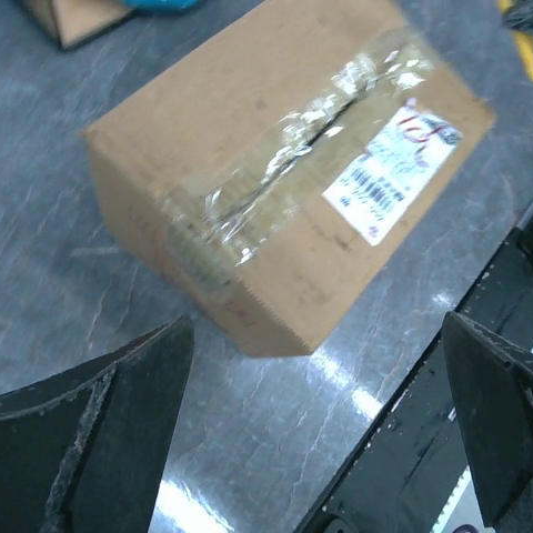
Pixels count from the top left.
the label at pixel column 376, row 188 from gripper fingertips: 17.7 cm
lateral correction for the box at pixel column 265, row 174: Left
